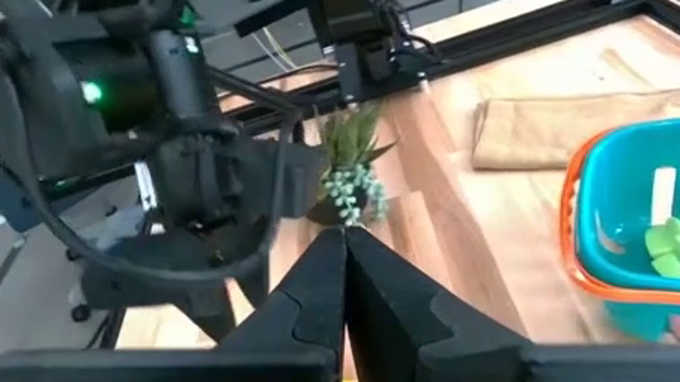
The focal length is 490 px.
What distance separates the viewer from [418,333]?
6.4 cm

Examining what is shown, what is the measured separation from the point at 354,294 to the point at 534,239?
423mm

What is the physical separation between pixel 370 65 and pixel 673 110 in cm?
37.1

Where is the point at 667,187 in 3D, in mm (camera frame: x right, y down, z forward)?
(265, -4, 417)

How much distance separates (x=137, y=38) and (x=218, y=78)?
47.8cm

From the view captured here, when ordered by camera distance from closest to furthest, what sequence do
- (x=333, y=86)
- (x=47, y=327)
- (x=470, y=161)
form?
1. (x=470, y=161)
2. (x=333, y=86)
3. (x=47, y=327)

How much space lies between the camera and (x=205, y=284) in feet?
0.769

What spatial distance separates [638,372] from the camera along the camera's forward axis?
0.037 m

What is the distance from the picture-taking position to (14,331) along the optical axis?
1951mm

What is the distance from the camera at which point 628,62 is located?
61.9cm

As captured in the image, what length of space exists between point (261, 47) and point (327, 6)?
99.03 inches

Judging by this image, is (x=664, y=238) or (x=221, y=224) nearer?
(x=221, y=224)

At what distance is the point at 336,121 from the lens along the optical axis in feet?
1.702

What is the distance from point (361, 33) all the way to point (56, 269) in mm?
2090

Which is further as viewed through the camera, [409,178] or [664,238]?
[409,178]

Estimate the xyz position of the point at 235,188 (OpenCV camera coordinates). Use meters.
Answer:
(-0.056, -0.001, 0.259)

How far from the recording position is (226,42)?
322.9 cm

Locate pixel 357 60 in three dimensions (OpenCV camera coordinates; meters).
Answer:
(0.025, -0.195, 0.727)

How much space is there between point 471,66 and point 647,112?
245mm

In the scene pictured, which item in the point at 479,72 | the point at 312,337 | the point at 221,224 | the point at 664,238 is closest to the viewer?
the point at 312,337

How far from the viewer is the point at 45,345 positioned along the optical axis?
183.7 centimetres

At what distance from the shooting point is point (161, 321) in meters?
0.532
